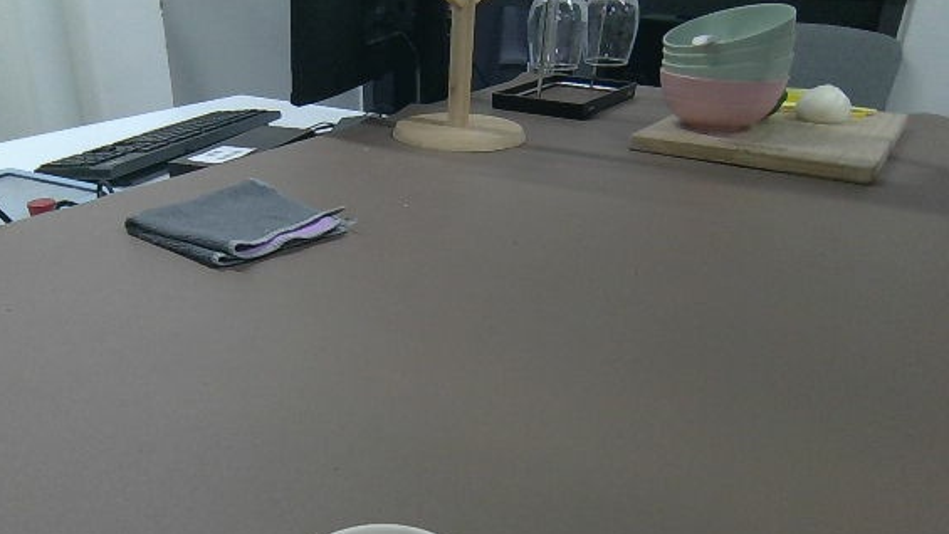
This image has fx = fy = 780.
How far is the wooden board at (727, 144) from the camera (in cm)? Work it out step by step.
True size ≈ 25.8 cm
Edges: (630, 143), (890, 148)
Size in pixels = sqrt((890 - 630)^2 + (148 - 143)^2) = 260 px
Depth = focal length * true size / size in pixels = 780 * 25.8 / 260 = 77.4 cm
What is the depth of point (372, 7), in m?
1.01
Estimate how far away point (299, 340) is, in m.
0.43
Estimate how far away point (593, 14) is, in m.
1.06
